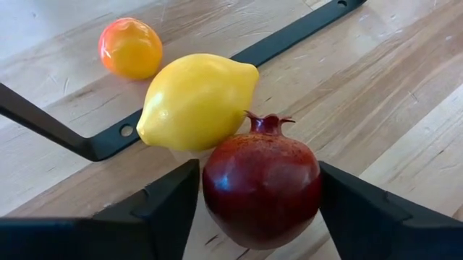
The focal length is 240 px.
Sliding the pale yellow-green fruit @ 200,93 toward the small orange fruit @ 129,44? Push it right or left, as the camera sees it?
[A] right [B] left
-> B
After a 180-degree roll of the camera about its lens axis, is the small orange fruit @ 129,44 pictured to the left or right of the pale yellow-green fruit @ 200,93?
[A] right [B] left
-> A
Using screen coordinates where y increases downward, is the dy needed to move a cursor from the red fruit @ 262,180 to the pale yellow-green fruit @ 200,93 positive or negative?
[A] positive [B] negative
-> B
